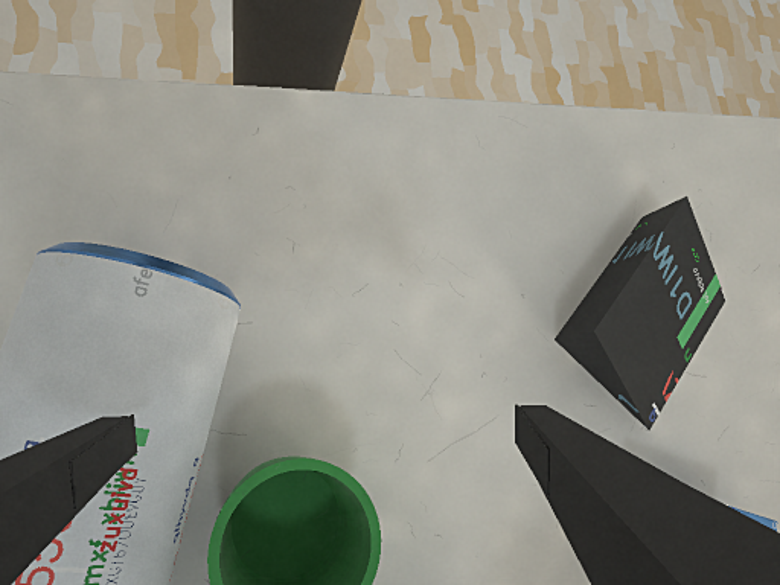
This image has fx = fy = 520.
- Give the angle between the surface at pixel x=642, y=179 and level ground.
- ~0 deg
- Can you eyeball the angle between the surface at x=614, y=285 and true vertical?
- ~1 deg
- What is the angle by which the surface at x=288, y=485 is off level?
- ~0 deg
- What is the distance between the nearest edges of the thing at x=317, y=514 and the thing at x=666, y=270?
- ~4.9 inches
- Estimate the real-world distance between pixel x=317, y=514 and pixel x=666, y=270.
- ~7.9 inches
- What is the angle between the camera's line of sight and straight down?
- ~20 deg
